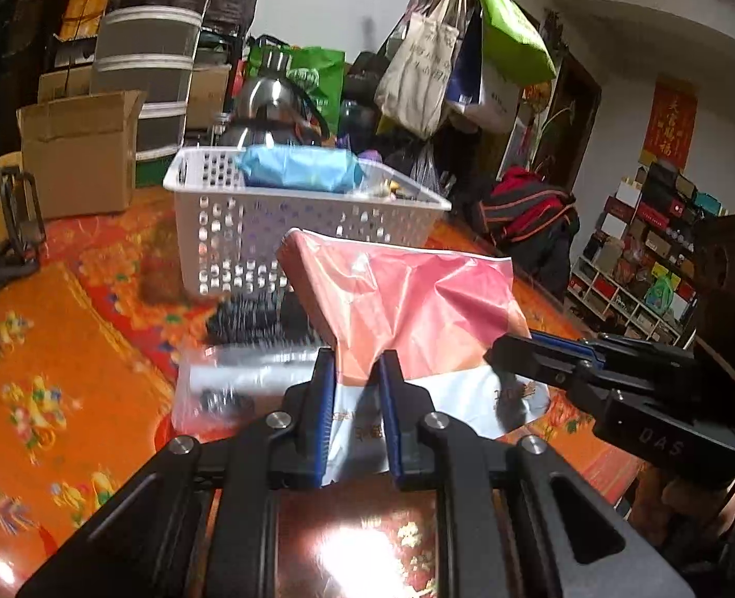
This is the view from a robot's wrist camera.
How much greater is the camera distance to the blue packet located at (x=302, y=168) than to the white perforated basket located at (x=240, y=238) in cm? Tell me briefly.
4.7 cm, approximately.
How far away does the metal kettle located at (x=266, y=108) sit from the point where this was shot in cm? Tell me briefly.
Maybe 43.4 cm.
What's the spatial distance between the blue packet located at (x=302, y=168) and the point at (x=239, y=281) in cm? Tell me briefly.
About 13.3 cm, straight-line.
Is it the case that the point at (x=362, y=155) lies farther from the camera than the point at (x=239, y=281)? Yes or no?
yes
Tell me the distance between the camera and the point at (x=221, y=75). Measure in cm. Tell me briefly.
75.7 cm or so.
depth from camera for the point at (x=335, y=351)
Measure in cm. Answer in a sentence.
The camera is 13.0 cm from the point at (x=335, y=351).
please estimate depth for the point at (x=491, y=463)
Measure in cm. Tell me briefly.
Depth: 6.9 cm.
